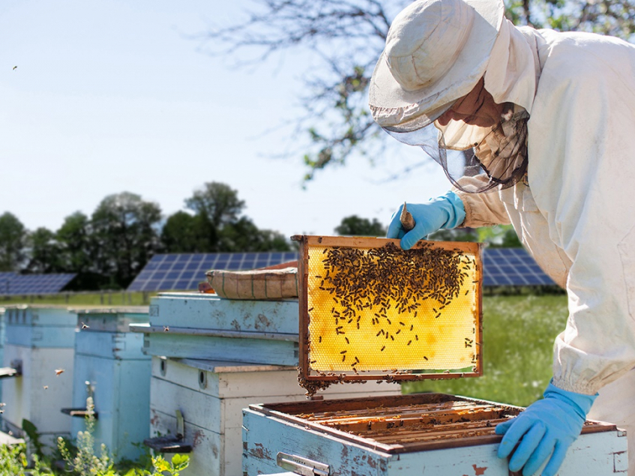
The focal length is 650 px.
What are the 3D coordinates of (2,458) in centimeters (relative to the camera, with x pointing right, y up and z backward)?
(-187, -131, -386)

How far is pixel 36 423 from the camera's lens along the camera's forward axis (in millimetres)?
5189

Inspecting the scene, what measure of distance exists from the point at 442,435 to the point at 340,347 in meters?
0.80

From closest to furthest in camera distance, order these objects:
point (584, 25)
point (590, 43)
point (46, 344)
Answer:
point (590, 43) < point (46, 344) < point (584, 25)

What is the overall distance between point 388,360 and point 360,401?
0.23 metres

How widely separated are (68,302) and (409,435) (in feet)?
114

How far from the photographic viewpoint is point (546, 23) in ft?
21.3

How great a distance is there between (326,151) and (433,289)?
501 centimetres

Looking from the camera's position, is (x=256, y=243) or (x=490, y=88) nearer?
(x=490, y=88)

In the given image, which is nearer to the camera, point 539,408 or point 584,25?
point 539,408

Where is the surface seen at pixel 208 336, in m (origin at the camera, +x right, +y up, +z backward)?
(-0.59, -0.53, -3.50)

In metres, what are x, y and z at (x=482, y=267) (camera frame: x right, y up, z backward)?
(0.75, -0.14, -2.93)

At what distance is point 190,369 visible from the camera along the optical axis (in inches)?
132

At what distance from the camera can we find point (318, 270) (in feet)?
8.62

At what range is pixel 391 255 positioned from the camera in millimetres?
2766

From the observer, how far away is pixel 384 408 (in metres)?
2.65

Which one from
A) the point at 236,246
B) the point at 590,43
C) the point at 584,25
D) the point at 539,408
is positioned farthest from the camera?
the point at 236,246

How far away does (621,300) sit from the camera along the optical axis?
187cm

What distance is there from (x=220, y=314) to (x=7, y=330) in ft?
11.0

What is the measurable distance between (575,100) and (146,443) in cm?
262

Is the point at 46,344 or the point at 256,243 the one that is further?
the point at 256,243

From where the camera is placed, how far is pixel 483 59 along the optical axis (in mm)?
2054

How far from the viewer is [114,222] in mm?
68603
